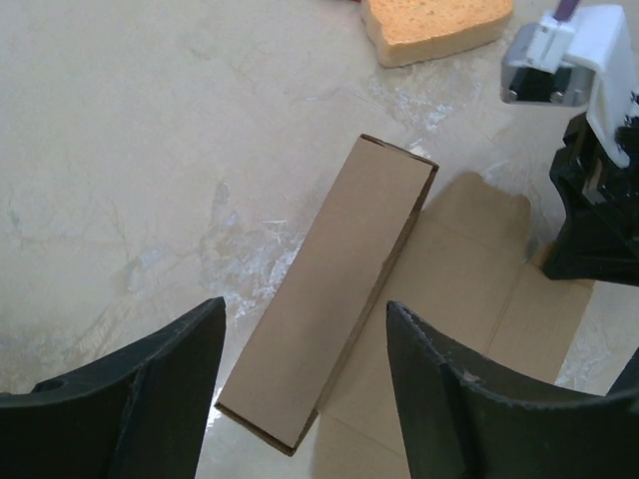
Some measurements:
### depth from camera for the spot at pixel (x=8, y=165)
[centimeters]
35.2 centimeters

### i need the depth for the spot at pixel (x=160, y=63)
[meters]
0.358 meters

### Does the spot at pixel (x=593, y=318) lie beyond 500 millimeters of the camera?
No

